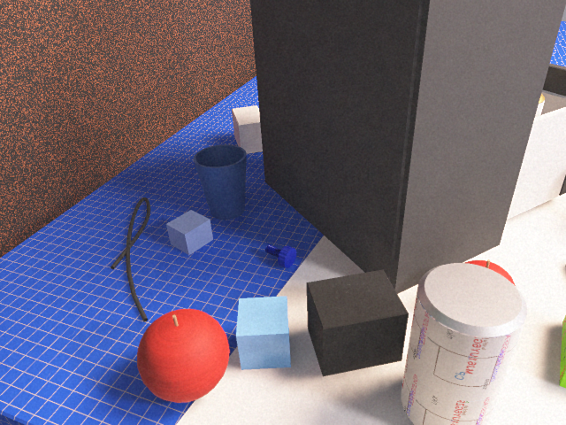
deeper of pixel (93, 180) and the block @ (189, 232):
pixel (93, 180)
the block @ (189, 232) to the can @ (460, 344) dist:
34 cm
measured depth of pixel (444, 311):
27 cm
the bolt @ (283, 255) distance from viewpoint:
49 cm
